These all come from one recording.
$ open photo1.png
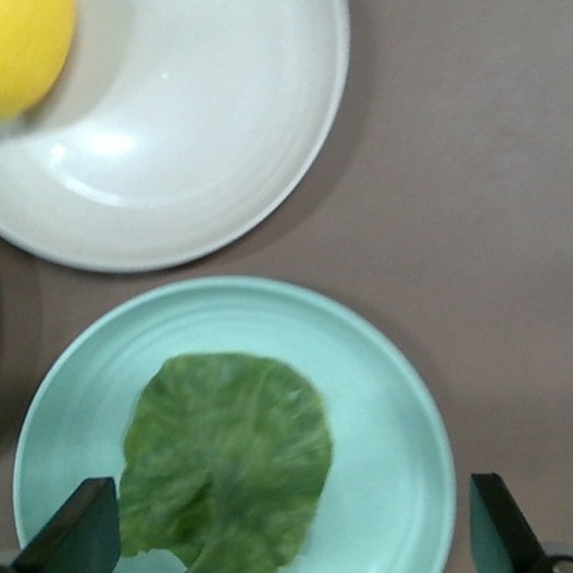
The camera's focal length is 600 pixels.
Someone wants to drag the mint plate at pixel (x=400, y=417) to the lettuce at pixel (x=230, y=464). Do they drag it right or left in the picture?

left

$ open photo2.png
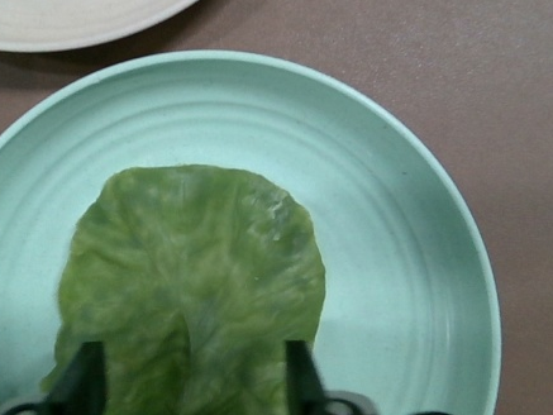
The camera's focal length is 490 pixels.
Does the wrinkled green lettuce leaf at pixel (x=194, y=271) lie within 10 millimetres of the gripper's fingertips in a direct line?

no

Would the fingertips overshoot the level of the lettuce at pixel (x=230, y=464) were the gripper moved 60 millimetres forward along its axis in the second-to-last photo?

no

